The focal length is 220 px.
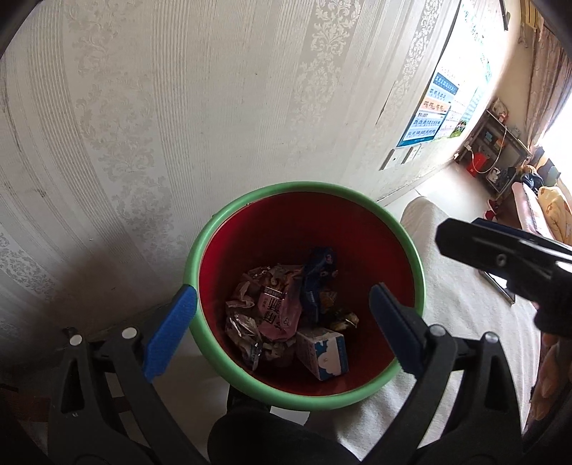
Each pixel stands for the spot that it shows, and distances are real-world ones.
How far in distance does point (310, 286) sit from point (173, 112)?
285 mm

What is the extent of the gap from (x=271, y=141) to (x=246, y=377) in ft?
0.952

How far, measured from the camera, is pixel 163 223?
296mm

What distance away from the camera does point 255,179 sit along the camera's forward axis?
0.348m

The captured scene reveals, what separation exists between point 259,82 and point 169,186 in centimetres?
17.2

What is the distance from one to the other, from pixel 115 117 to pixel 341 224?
0.969ft

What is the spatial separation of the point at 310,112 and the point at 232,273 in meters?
0.268

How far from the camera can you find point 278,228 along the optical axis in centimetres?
30.2

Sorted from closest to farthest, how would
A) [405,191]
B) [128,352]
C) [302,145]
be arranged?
[128,352], [302,145], [405,191]

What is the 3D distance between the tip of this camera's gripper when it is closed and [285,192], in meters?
0.150

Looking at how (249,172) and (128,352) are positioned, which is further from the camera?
(249,172)

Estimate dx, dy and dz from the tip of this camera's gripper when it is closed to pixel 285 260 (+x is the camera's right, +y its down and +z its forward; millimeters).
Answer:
(1, 23, 229)

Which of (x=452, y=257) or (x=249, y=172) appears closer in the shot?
(x=452, y=257)

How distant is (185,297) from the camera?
9.5 cm

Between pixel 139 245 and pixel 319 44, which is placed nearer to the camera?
pixel 319 44

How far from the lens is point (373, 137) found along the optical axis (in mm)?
465

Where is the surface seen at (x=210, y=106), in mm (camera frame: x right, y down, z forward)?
(-81, -131, 208)

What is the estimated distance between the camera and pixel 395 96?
1.253 feet

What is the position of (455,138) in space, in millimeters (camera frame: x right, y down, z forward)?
(1185, -601, 1095)

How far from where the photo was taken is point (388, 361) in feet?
0.530

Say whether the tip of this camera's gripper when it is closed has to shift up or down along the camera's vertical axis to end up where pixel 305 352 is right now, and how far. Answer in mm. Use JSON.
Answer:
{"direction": "down", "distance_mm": 130}

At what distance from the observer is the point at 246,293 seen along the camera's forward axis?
0.334 m

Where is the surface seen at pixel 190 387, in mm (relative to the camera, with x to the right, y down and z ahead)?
(-266, 458, 450)

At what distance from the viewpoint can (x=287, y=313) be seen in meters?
0.300

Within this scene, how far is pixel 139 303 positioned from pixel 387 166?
2.670 feet

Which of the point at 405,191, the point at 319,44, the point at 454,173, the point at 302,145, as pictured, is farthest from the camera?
the point at 454,173

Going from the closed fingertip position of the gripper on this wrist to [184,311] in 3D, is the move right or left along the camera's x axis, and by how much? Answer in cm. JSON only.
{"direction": "left", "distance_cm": 4.7}
